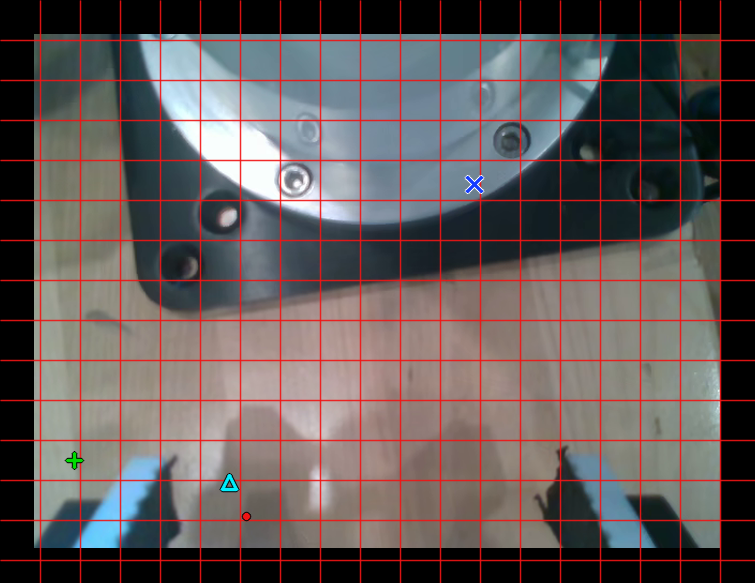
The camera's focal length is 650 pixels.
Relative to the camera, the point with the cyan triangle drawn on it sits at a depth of 17.2 cm.
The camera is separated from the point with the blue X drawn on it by 15.2 cm.
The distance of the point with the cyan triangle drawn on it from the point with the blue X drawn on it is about 9.8 cm.
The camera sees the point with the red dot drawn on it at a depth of 17.0 cm.
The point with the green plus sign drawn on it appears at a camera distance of 17.6 cm.
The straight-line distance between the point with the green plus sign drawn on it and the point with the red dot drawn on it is 4.9 cm.
